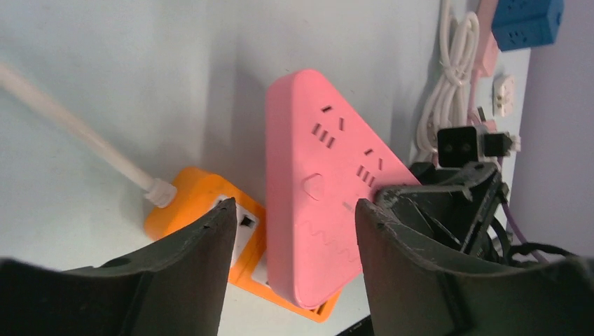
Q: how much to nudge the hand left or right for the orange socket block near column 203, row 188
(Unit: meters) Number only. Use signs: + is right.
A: -0.050
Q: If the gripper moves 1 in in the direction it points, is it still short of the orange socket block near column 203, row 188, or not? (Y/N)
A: N.
